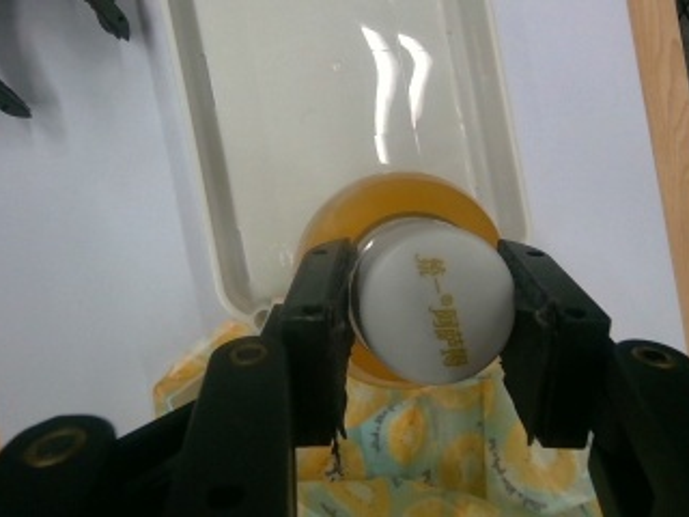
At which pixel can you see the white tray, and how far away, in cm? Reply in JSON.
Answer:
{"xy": [194, 138], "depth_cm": 28.1}

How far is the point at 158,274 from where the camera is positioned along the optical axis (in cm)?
30.6

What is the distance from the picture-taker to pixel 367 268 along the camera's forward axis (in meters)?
0.090

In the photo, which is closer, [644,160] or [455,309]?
[455,309]

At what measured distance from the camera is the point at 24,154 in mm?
293

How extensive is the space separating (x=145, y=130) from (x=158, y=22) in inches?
2.75

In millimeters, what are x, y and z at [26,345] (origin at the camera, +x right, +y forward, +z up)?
(-191, 294, -53)

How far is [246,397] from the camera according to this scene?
0.063m

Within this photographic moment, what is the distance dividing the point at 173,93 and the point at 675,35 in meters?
0.421

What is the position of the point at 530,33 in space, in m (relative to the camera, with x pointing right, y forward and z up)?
(0.143, 0.348, 0.173)

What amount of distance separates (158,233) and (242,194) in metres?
0.058

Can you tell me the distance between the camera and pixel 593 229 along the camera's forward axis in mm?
358

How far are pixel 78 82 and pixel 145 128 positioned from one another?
0.046m

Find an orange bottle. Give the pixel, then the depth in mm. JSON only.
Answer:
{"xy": [433, 302], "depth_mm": 87}

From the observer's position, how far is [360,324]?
0.297ft

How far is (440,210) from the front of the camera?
0.129 metres

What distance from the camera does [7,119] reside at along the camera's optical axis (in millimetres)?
292

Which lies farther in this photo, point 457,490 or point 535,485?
point 457,490

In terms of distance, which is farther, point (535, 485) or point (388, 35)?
point (388, 35)

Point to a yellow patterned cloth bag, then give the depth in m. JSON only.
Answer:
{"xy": [438, 453], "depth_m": 0.314}
